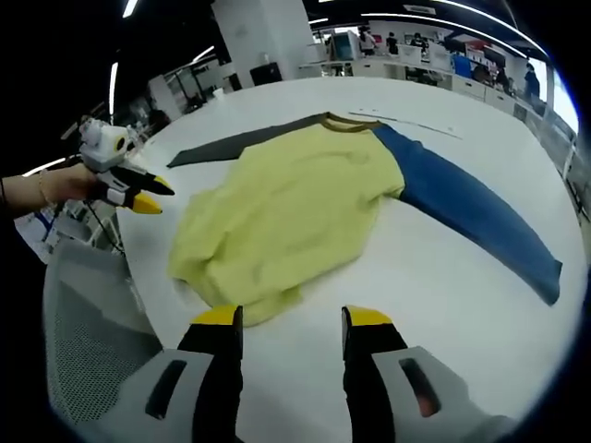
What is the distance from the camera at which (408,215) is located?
0.636 feet

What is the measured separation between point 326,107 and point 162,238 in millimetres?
509

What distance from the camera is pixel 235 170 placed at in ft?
1.054

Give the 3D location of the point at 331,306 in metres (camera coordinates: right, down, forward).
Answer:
(0.034, 0.073, 0.156)

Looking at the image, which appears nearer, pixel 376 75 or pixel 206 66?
pixel 376 75

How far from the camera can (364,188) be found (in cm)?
22.1

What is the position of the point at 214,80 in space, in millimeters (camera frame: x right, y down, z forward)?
(-2246, -4138, 4267)

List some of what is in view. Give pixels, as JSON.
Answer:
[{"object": "white table", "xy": [462, 305]}, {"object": "grey mesh chair", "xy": [83, 323]}]

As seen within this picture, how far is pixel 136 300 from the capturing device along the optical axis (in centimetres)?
22.0

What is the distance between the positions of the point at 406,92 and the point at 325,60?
6.785ft

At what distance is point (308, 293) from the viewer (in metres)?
0.169

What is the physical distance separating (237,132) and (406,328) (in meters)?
0.563

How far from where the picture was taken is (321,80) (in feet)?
2.608

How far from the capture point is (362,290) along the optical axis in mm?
158

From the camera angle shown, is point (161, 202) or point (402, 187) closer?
point (402, 187)

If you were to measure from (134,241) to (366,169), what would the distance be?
0.442 metres

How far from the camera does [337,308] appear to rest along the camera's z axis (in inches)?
6.04

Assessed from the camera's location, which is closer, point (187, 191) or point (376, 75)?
point (187, 191)
